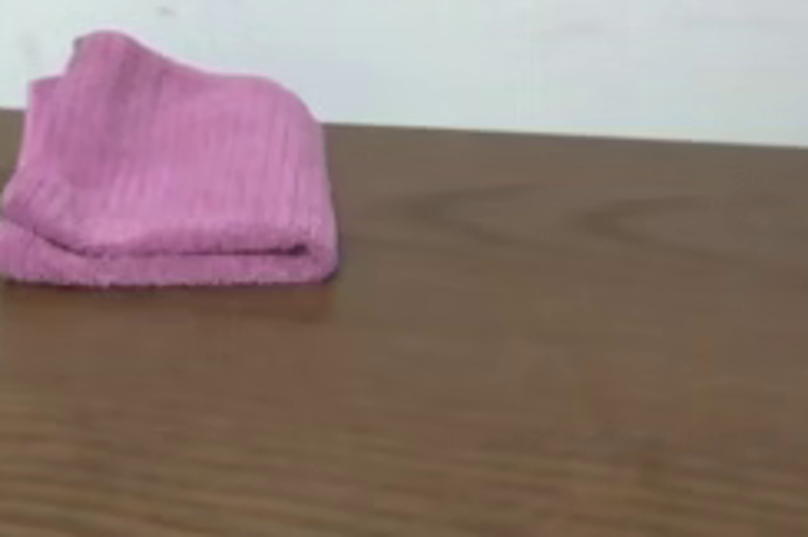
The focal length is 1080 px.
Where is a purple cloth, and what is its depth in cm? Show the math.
Location: (170, 180)
Edges: (21, 159), (322, 159)
Apparent span = 322 - 21 = 301 px
True span ~ 13.5 cm
Distance = focal length * true span / apparent span = 1080 * 13.5 / 301 = 48.4 cm
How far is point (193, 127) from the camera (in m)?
0.504
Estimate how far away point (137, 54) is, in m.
0.510
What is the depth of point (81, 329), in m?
0.449
